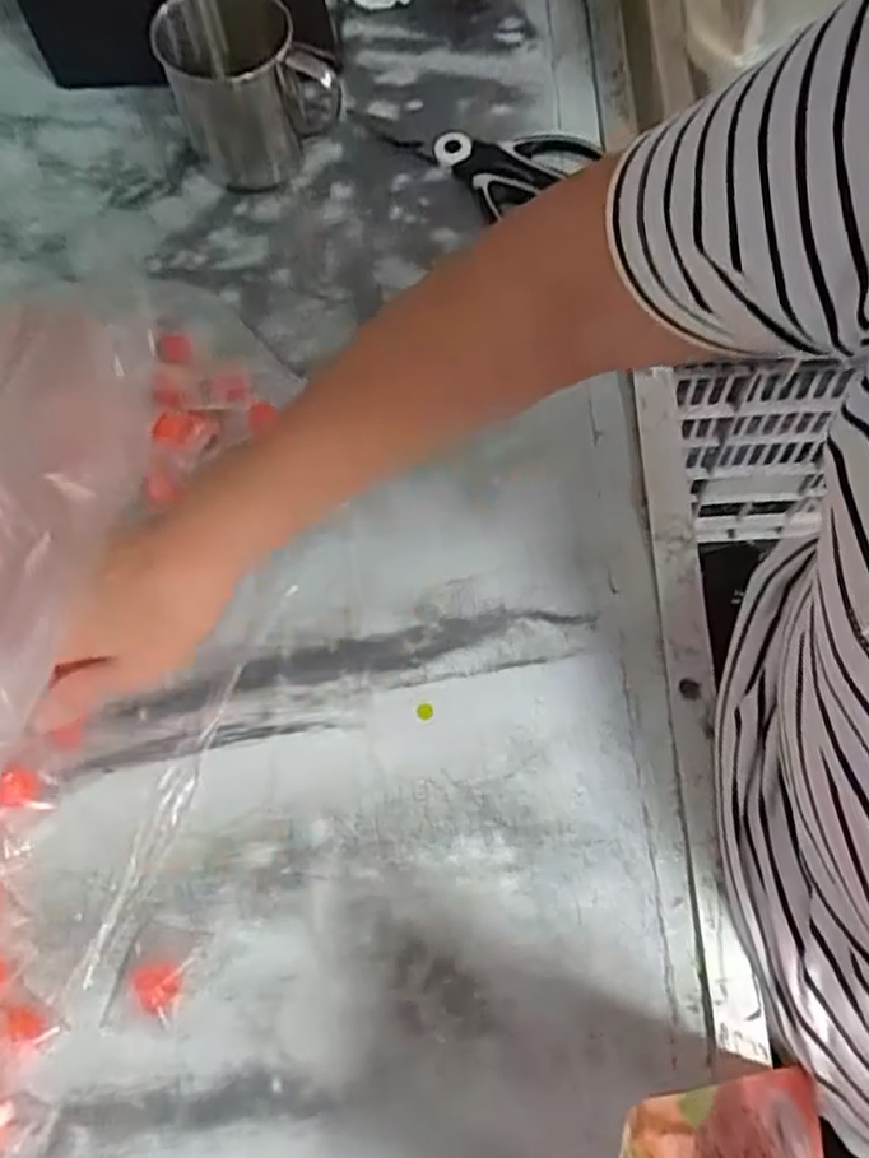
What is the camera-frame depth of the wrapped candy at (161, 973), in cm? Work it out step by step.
Opposite edges: (174, 915), (138, 1025)
True size parallel to the image plane ≈ 5.3 cm
Size in pixels = √((174 − 138)² + (1025 − 915)²) = 116 px
Focal length ≈ 820 px
Depth = focal length × true size ÷ size in pixels = 820 × 5.3 ÷ 116 = 37.5 cm
